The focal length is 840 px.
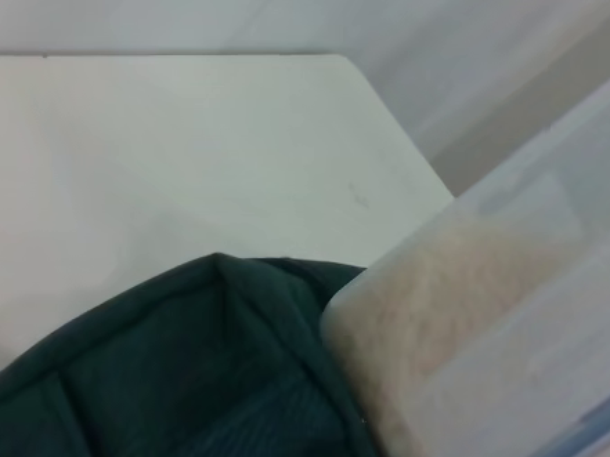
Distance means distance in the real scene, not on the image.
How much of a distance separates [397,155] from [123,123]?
315mm

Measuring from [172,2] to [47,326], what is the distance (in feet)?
0.76

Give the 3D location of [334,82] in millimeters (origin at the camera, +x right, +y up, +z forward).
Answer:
(25, 128, 738)

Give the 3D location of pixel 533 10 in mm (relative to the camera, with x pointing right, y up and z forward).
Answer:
(290, 279, 1095)

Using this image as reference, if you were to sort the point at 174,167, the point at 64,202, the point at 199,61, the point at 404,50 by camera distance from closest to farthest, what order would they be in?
the point at 64,202 < the point at 174,167 < the point at 199,61 < the point at 404,50

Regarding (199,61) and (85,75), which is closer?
(85,75)

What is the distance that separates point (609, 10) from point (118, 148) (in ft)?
3.96

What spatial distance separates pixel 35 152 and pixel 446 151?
4.496 ft

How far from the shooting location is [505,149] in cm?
167.7

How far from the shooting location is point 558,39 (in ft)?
4.53

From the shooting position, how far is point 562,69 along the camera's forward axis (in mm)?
1592

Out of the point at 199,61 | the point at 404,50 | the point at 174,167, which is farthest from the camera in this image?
the point at 404,50

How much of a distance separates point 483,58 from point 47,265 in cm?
89.5

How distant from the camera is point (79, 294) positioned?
0.40 m

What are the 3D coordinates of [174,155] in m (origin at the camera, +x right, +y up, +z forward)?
(-0.080, 0.045, 0.516)

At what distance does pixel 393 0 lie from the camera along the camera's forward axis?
2.442 feet

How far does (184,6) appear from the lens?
527mm

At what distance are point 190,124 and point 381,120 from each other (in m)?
0.26

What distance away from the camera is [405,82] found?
40.64 inches

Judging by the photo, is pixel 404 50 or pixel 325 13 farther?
pixel 404 50

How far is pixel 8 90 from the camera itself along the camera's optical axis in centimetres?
44.4

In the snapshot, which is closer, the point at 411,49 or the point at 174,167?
the point at 174,167

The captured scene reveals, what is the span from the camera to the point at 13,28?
0.44 m
